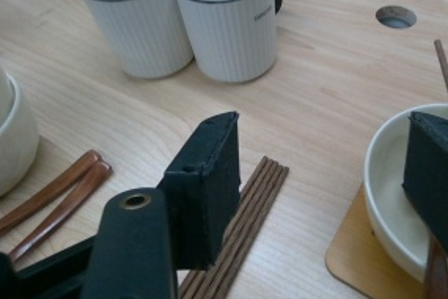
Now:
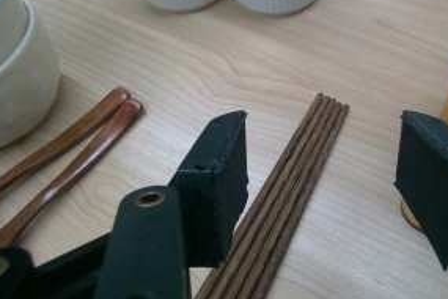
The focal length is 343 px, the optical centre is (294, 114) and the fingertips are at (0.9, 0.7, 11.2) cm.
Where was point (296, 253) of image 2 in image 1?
out of view
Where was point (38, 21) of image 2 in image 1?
[22, 96]
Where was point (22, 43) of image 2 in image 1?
[8, 118]
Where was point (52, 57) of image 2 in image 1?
[32, 127]
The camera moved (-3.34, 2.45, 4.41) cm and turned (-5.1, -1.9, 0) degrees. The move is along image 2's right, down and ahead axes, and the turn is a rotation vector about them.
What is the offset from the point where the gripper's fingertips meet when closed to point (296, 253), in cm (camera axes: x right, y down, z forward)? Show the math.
In image 1: out of view, so can't triangulate
Estimated depth ≈ 18.7 cm
Right of the camera = (x − centre x) × depth ÷ focal length = (296 − 294) × 18.7 ÷ 343 = 0.1 cm
Down from the camera = (y − centre y) × depth ÷ focal length = (253 − 114) × 18.7 ÷ 343 = 7.6 cm
Offset = (right, down, depth) − fingertips = (0.1, 7.6, 18.7) − (0.9, 0.7, 11.2) = (-0.8, 6.9, 7.5) cm
Between the fingers? no
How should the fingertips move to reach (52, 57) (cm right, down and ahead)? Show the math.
In image 1: (32, 127)
Lens distortion: small
Corrected for the turn = (32, 127) rotated by (5.1, 1.9, 0) degrees = (49, 96)
Shift in y = 96 − 57 = 39 px
Pixels from centre = 96 − 114 = -18 px
Depth = (focal length × move down − pixels from centre × move ahead) ÷ shift = (343 × 2.45 − (-18) × 4.41) ÷ 39 = (840.35 − (-79.38)) ÷ 39 = 919.73 ÷ 39 = 23.6 cm
Right of the camera ≈ -16.8 cm
Down from the camera ≈ -4.0 cm
Offset = (right, down, depth) − fingertips = (-16.8, -4.0, 23.6) − (0.9, 0.7, 11.2) = (-17.7, -4.7, 12.4) cm
Between the fingers? no
